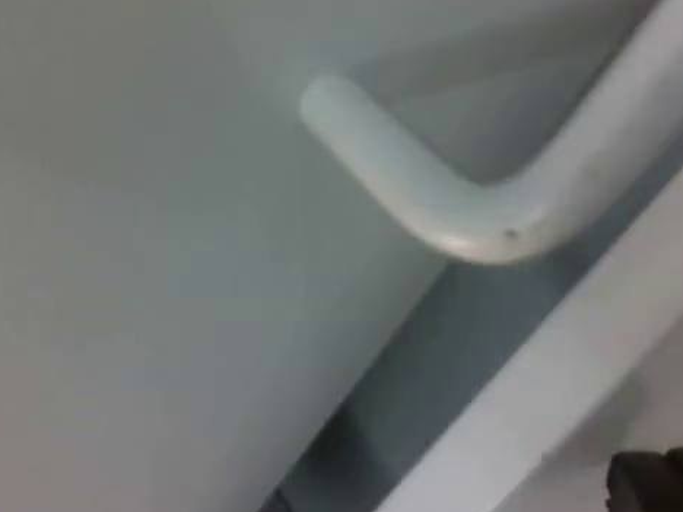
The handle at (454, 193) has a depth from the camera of 75 mm.
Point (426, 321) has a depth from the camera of 204 mm.
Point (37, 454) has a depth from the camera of 102 mm.
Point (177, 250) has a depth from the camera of 92 mm.
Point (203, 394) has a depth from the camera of 110 mm.
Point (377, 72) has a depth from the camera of 89 mm.
